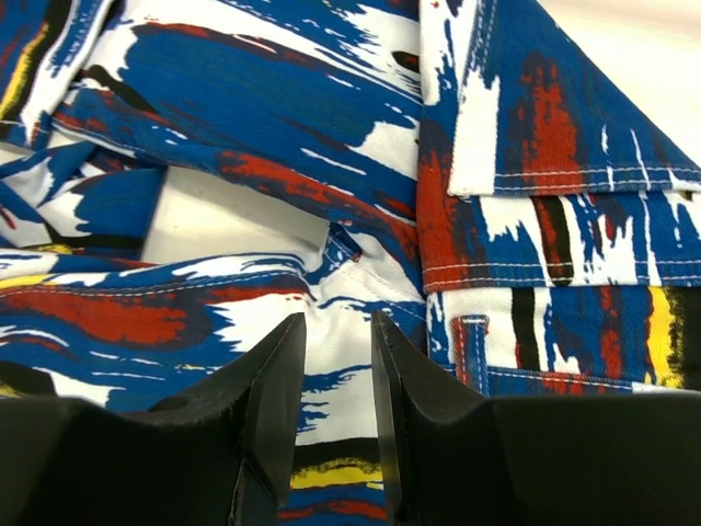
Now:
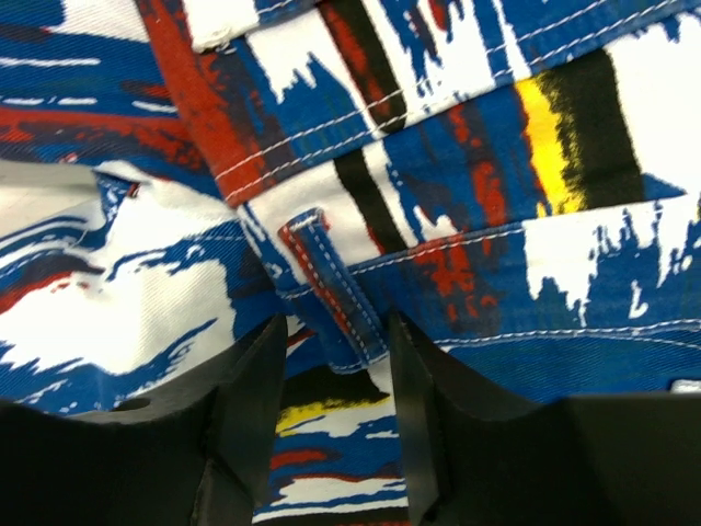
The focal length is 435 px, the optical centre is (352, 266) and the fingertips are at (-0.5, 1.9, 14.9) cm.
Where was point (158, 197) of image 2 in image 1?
[381, 268]
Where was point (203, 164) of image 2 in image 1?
[416, 259]
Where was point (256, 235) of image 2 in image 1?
[436, 315]
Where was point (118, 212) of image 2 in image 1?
[340, 267]
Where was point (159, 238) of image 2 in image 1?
[364, 294]
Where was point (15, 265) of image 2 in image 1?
[269, 273]
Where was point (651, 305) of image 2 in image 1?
out of view
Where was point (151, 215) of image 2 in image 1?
[364, 277]
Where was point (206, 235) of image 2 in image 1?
[398, 304]
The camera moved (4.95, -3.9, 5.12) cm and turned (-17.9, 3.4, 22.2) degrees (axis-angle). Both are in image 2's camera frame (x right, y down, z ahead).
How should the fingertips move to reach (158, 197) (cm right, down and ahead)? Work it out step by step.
Same point in image 1: (381, 268)
Lens distortion: small
Without the rotation = (381, 268) rotated by (17.9, -3.4, -22.2) degrees = (328, 125)
Disparity in x = 328 - 158 = 170 px
Pixels from centre = 328 - 352 = -24 px
Depth = (focal length × move right - pixels from centre × move ahead) / disparity = (435 × 4.95 - (-24) × 5.12) / 170 = (2153.25 - (-122.88)) / 170 = 2276.13 / 170 = 13.4 cm
Right of the camera = (x - centre x) × depth / focal length = (158 - 352) × 13.4 / 435 = -6.0 cm
Down from the camera = (y - centre y) × depth / focal length = (197 - 266) × 13.4 / 435 = -2.1 cm
Offset = (right, down, depth) - fingertips = (-6.0, -2.1, 13.4) - (-0.5, 1.9, 14.9) = (-5.5, -4.0, -1.5) cm
Is that point where the fingertips would close? no
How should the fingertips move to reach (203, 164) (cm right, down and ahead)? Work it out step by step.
Same point in image 1: (416, 259)
Lens distortion: small
Without the rotation = (416, 259) rotated by (17.9, -3.4, -22.2) degrees = (358, 101)
Disparity in x = 358 - 203 = 155 px
Pixels from centre = 358 - 352 = 6 px
Depth = (focal length × move right - pixels from centre × move ahead) / disparity = (435 × 4.95 - 6 × 5.12) / 155 = (2153.25 - 30.72) / 155 = 2122.53 / 155 = 13.7 cm
Right of the camera = (x - centre x) × depth / focal length = (203 - 352) × 13.7 / 435 = -4.7 cm
Down from the camera = (y - centre y) × depth / focal length = (164 - 266) × 13.7 / 435 = -3.2 cm
Offset = (right, down, depth) - fingertips = (-4.7, -3.2, 13.7) - (-0.5, 1.9, 14.9) = (-4.2, -5.1, -1.2) cm
Is that point where the fingertips would close? no
